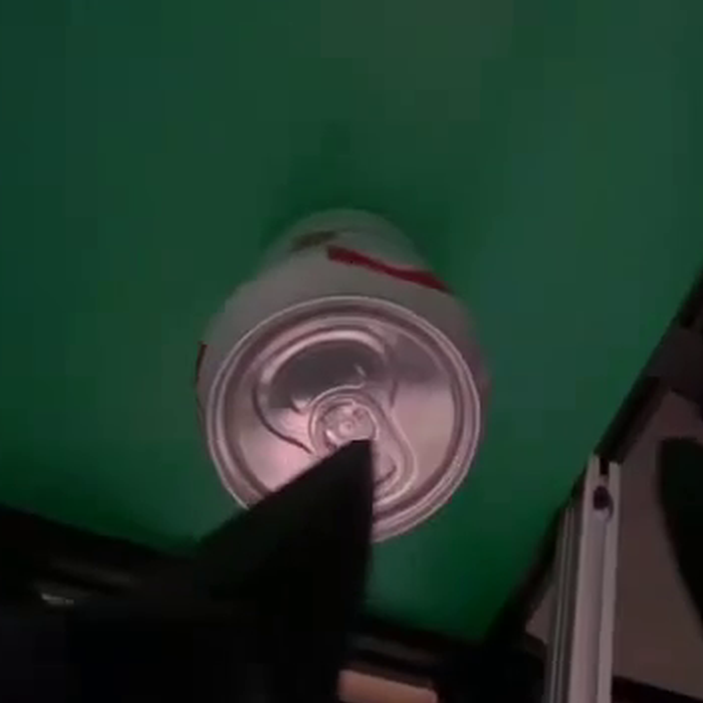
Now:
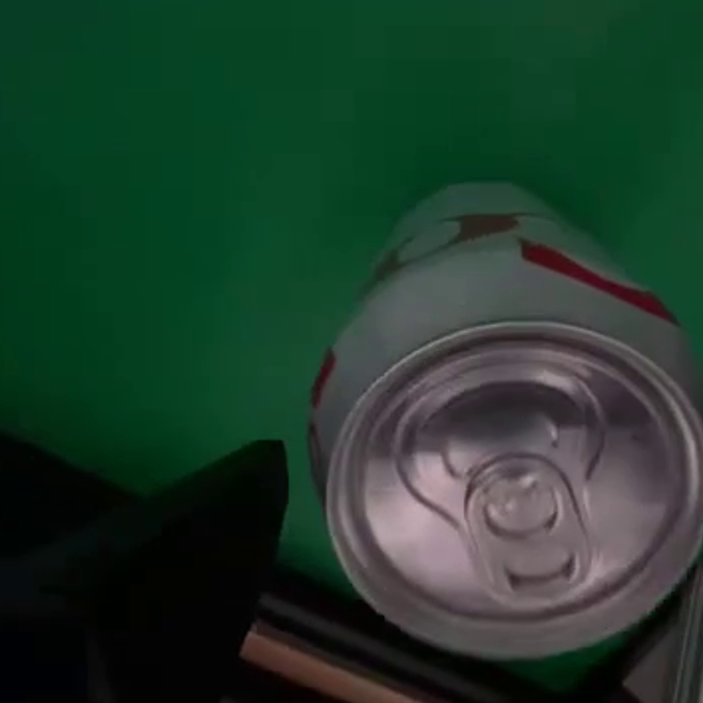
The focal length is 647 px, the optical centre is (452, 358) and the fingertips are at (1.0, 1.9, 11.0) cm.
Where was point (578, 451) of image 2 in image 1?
[382, 386]
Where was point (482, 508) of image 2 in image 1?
[322, 433]
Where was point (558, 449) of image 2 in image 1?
[368, 385]
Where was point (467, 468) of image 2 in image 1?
[306, 405]
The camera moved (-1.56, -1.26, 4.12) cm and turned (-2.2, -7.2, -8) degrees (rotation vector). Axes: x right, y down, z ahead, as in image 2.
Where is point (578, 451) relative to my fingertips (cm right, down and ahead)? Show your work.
Same point in image 1: (382, 386)
Lens distortion: small
Corrected for the turn = (382, 386) rotated by (2.2, 7.2, 8) degrees = (462, 357)
Shift in x = 462 - 578 = -116 px
Pixels from centre = 462 - 452 = 10 px
Depth = (focal length * move right - pixels from centre * move ahead) / shift = (647 * (-1.56) - 10 * 4.12) / (-116) = (-1009.32 - 41.2) / (-116) = -1050.52 / (-116) = 9.1 cm
Right of the camera = (x - centre x) * depth / focal length = (578 - 452) * 9.1 / 647 = 1.8 cm
Down from the camera = (y - centre y) * depth / focal length = (451 - 358) * 9.1 / 647 = 1.3 cm
From the fingertips = (right, down, depth) - fingertips = (1.8, 1.3, 9.1) - (1.0, 1.9, 11.0) = (0.8, -0.6, -1.9) cm
Between the fingers? maybe
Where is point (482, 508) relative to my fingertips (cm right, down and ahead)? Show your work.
Same point in image 1: (322, 433)
Lens distortion: small
Corrected for the turn = (322, 433) rotated by (2.2, 7.2, 8) degrees = (398, 394)
Shift in y = 394 - 508 = -114 px
Pixels from centre = 394 - 358 = 36 px
Depth = (focal length * move down - pixels from centre * move ahead) / shift = (647 * (-1.26) - 36 * 4.12) / (-114) = (-815.22 - 148.32) / (-114) = -963.54 / (-114) = 8.5 cm
Right of the camera = (x - centre x) * depth / focal length = (482 - 452) * 8.5 / 647 = 0.4 cm
Down from the camera = (y - centre y) * depth / focal length = (508 - 358) * 8.5 / 647 = 2.0 cm
From the fingertips = (right, down, depth) - fingertips = (0.4, 2.0, 8.5) - (1.0, 1.9, 11.0) = (-0.6, 0.1, -2.5) cm
Between the fingers? yes
